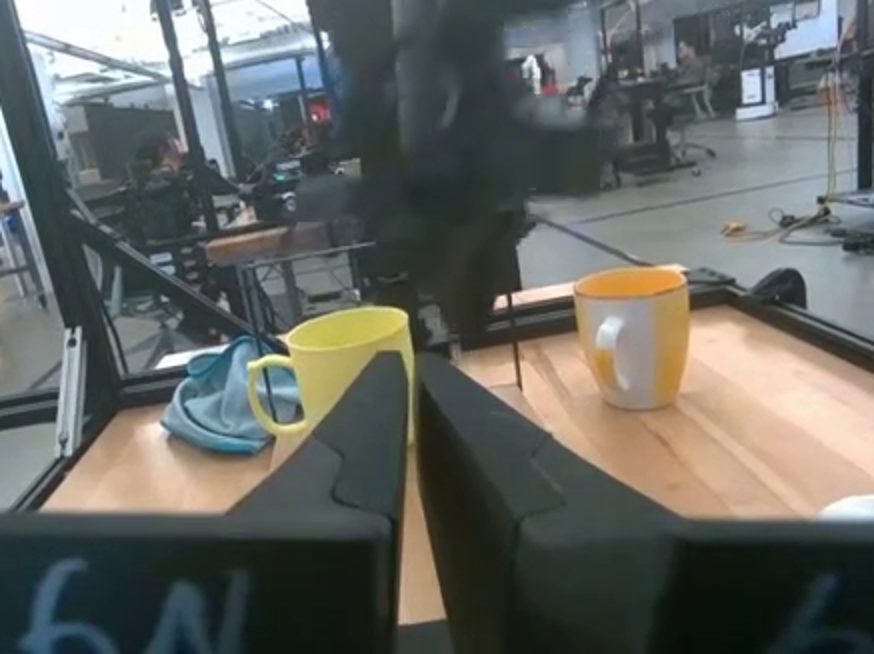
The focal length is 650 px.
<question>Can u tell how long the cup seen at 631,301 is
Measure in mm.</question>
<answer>124 mm.</answer>
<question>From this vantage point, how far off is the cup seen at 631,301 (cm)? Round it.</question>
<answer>51 cm.</answer>
